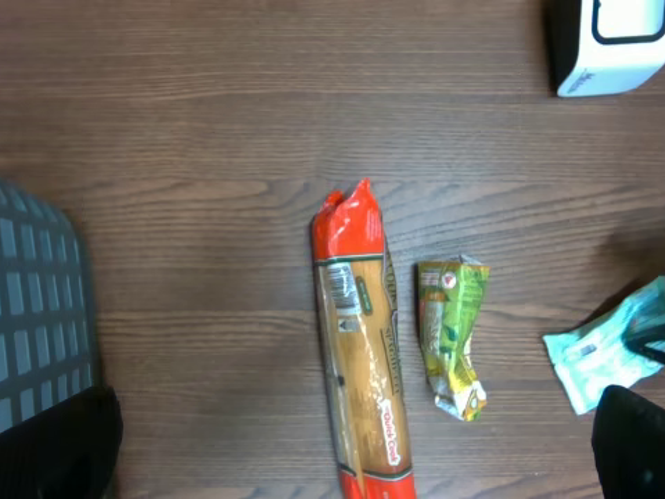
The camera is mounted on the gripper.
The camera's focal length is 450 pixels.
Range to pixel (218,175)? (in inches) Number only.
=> 17.1
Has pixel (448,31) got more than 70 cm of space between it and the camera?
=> No
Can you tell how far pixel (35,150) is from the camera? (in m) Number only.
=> 0.431
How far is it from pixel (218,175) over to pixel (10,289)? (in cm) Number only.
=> 20.3
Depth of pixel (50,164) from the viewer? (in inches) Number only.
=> 16.9
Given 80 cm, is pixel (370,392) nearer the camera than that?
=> Yes
